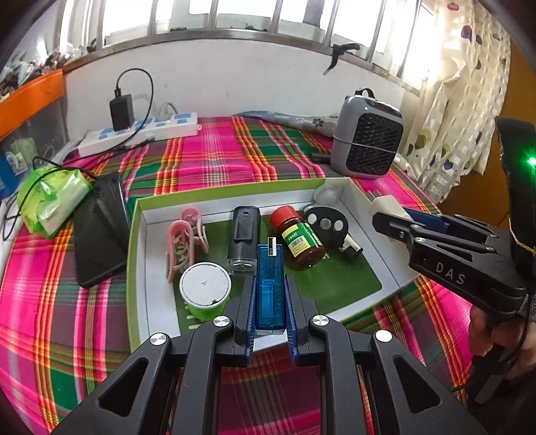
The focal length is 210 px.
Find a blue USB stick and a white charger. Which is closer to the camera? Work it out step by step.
Blue USB stick: at (270, 284), depth: about 11.1 cm
White charger: at (385, 206), depth: about 16.2 cm
Compare the depths: 11.1 < 16.2
Closer to the camera: blue USB stick
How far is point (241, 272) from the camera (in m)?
0.164
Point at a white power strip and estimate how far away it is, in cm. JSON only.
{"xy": [141, 132], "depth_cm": 29.3}
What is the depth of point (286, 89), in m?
0.419
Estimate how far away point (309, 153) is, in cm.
34.7
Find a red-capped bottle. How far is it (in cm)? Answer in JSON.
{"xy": [298, 239], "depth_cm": 16.7}
